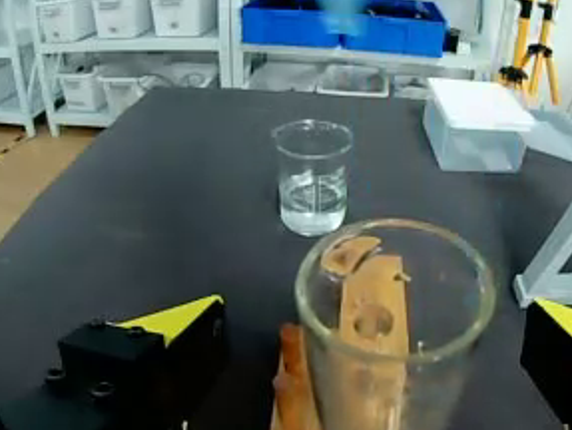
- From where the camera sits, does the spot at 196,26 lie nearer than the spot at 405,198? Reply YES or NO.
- NO
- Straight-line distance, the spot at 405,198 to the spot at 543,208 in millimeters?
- My estimate is 148mm.
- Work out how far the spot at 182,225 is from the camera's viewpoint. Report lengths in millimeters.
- I'd say 381mm.
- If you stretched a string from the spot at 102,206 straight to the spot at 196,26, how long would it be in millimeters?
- The distance is about 1586mm.
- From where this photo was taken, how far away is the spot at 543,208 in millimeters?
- It's roughly 375mm from the lens.
